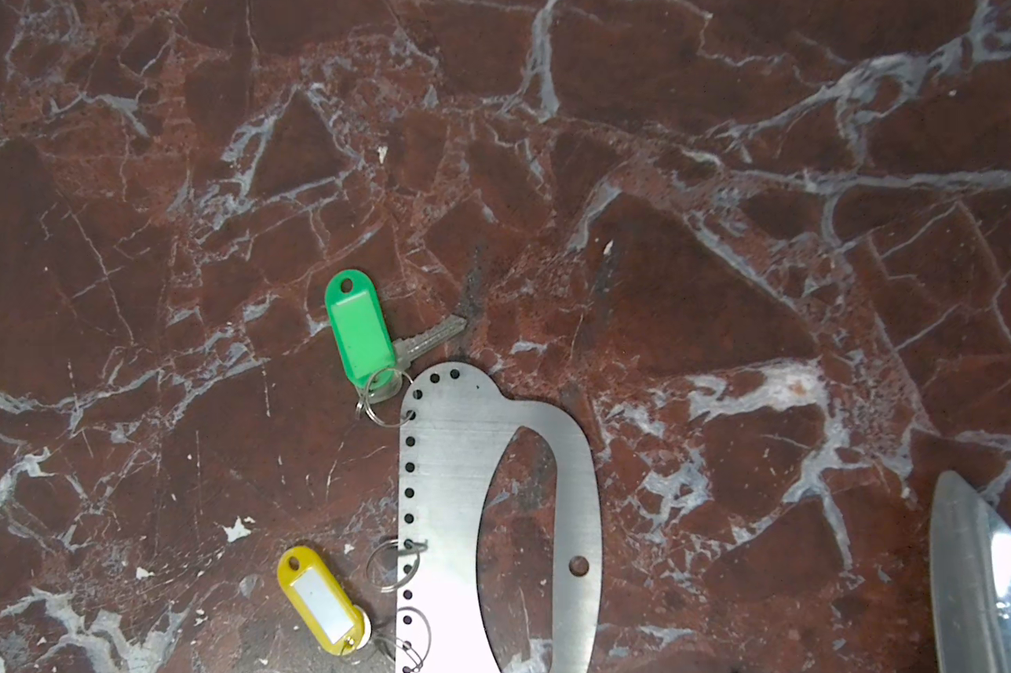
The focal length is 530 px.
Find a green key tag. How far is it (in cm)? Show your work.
Location: (363, 338)
Opposite edges: (341, 272), (374, 374)
Size in the image = √((374 - 341)² + (374 - 272)²) = 107 px
Actual size ≈ 4.4 cm
Depth = focal length · actual size / size in the image = 530 · 4.4 / 107 = 21.8 cm
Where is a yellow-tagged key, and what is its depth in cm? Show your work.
Location: (337, 623)
Opposite edges: (283, 555), (358, 648)
Size in the image = √((358 - 283)² + (648 - 555)²) = 119 px
Actual size ≈ 5.0 cm
Depth = focal length · actual size / size in the image = 530 · 5.0 / 119 = 22.3 cm
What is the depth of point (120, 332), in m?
0.242
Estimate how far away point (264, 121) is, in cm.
23.2
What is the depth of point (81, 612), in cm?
24.6
